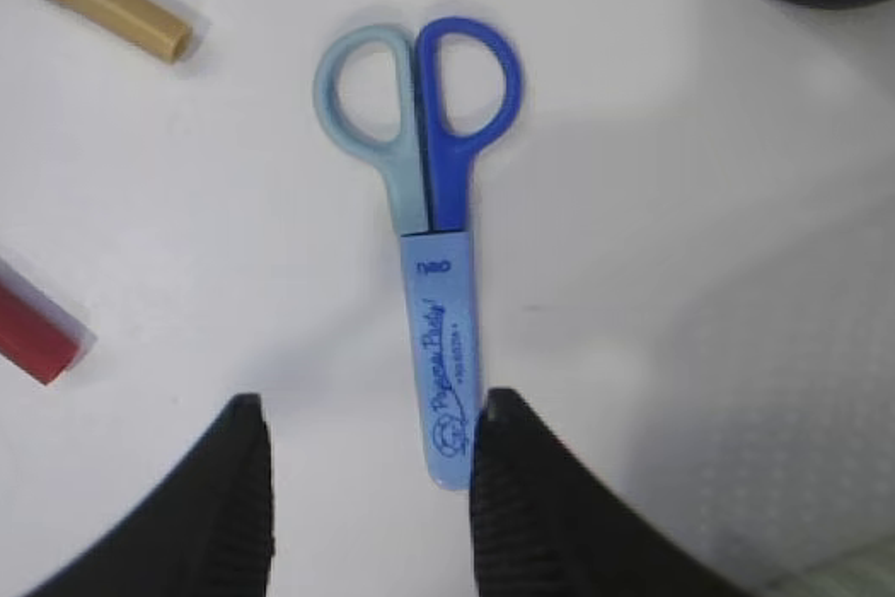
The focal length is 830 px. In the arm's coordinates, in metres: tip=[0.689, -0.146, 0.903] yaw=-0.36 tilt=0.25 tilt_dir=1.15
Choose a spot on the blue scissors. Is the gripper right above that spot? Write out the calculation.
Blue scissors: at (428, 244)
Going straight down, the gripper lands at: (356, 267)
Error right in the picture: about 0.019 m
Error up in the picture: about 0.007 m
Picture right, in the arm's axes = (cos(yaw), sin(yaw)) = (cos(-0.36), sin(-0.36)) = (0.936, -0.352)
Picture up, in the arm's axes = (-sin(yaw), cos(yaw)) = (0.352, 0.936)
Move = error right * picture right + error up * picture up = 0.019 * (0.936, -0.352) + 0.007 * (0.352, 0.936) = (0.020, 0.000) m
Goal = tip + move = (0.689, -0.146) + (0.020, 0.000) = (0.709, -0.146) m
Distance to move = sqrt(0.020^2 + 0.000^2) = 0.02000 m
Lined up (within 0.02 m)? 0.02000 >= 0.02, so no
